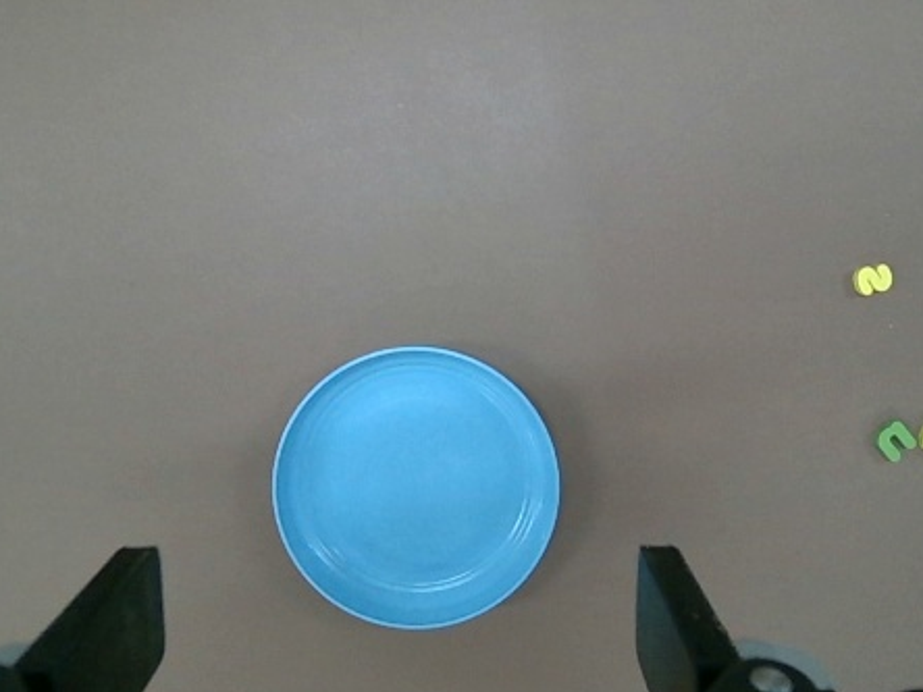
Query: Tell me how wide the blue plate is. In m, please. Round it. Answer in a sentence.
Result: Width-wise, the blue plate comes in at 0.20 m.
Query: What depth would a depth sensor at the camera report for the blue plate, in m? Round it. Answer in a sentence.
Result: Relative to the camera, the blue plate sits at a depth of 0.57 m.
